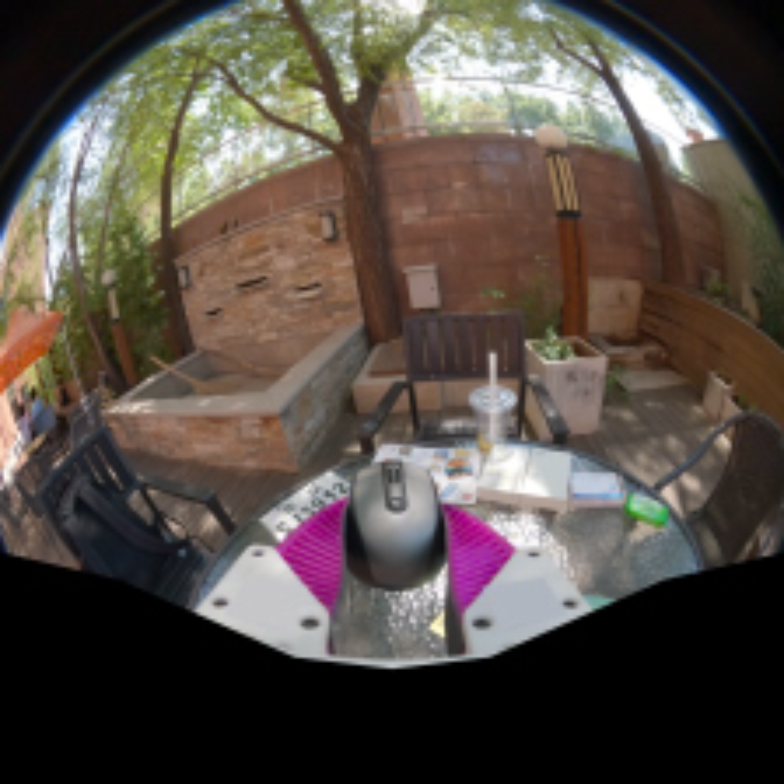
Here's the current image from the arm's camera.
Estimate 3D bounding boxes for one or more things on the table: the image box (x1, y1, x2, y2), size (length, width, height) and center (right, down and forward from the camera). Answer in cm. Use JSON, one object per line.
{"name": "open book", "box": [476, 448, 570, 511], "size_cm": [15.3, 11.5, 2.8], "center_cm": [22.5, 14.5, 46.7]}

